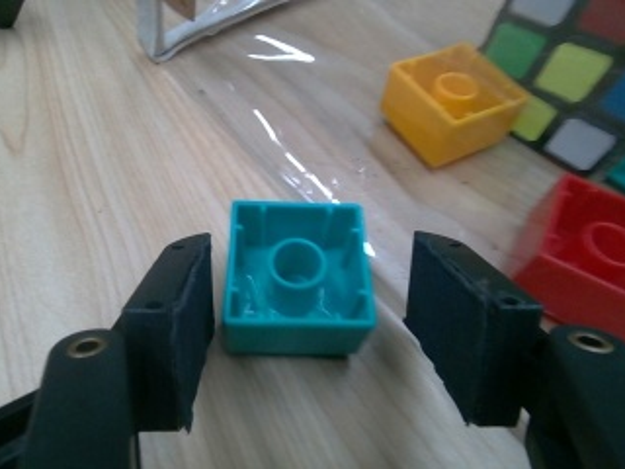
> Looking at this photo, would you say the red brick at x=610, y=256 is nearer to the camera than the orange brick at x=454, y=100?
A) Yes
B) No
A) Yes
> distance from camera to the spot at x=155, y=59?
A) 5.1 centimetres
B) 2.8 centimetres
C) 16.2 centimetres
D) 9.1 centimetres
C) 16.2 centimetres
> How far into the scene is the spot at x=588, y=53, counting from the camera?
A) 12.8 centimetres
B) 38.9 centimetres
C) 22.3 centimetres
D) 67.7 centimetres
A) 12.8 centimetres
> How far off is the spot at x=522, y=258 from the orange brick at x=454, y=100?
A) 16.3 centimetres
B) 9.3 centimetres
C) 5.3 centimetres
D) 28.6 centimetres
C) 5.3 centimetres
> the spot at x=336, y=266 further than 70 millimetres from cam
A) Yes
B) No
A) Yes
